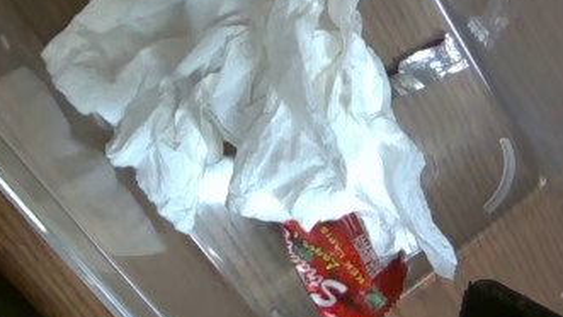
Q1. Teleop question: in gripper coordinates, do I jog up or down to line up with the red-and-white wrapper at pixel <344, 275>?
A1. It's down in the gripper's frame.

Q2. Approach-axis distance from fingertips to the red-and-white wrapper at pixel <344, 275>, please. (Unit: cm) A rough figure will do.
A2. Roughly 10 cm.

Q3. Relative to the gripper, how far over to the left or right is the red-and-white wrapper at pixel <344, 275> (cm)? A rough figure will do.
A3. Maybe 6 cm right.

